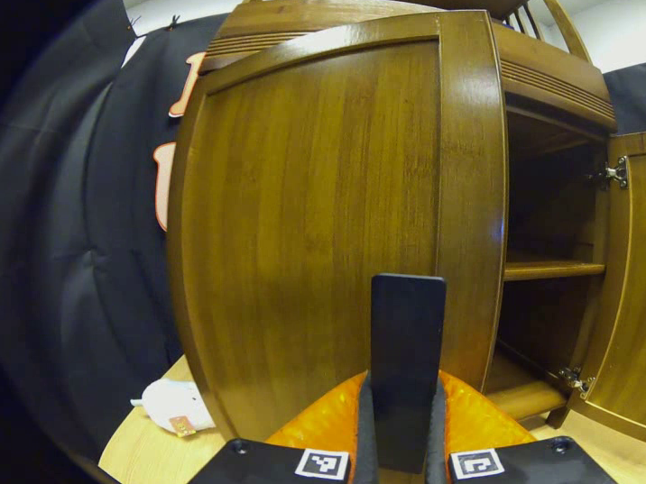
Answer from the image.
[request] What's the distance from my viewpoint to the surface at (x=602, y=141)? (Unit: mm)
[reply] 239 mm.
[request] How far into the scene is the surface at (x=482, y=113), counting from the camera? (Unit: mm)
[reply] 127 mm.
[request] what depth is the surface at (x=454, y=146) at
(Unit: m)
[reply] 0.141 m.
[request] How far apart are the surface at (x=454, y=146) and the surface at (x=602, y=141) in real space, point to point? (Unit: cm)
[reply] 34.2 cm.
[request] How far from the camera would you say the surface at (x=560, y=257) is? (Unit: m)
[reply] 0.357 m.
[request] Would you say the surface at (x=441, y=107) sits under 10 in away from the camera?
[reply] Yes.
